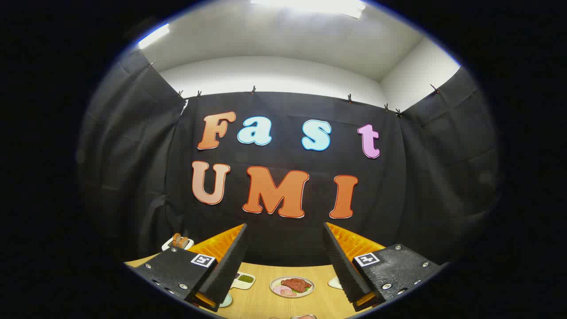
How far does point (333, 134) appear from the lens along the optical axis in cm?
85.7

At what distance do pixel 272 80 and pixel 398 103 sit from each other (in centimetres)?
157.6

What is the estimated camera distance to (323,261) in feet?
2.337

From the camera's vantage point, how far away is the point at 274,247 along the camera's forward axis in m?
0.737

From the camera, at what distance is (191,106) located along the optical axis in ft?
3.131

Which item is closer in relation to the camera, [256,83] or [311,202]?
[311,202]

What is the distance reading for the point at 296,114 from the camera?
0.892 meters

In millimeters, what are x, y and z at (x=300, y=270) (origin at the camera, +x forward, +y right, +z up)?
(594, 72, -662)

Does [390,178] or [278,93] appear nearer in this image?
[390,178]

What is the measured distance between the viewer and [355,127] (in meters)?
0.866

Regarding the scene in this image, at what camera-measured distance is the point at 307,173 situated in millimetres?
815

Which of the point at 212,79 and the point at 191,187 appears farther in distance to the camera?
the point at 212,79

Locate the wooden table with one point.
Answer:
(262, 301)

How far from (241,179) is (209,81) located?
1.504 meters

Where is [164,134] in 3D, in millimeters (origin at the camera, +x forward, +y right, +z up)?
(820, -974, 281)

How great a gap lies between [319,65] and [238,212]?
207.2cm

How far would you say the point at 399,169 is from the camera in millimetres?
792

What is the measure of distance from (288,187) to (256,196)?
0.620ft
